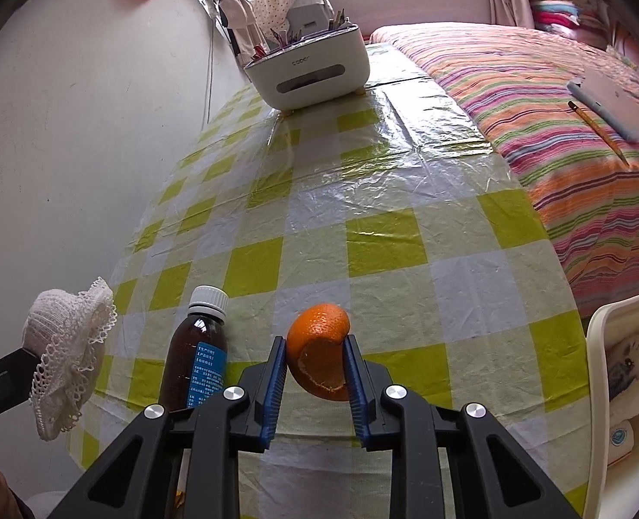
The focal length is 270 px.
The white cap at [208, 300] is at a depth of 179 millimetres.
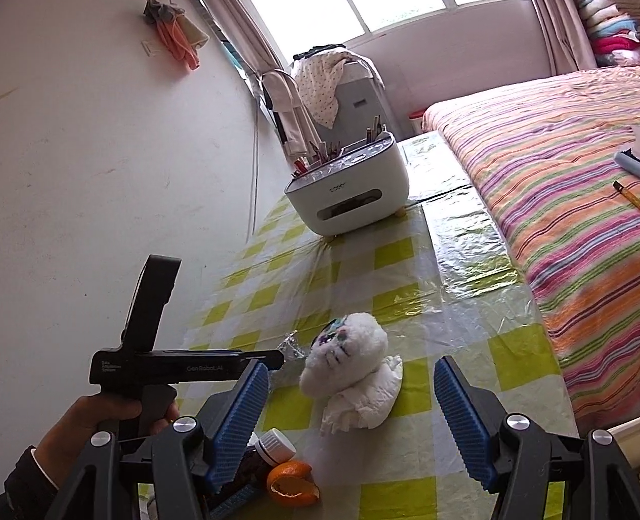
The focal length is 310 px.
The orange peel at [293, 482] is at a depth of 190 millimetres.
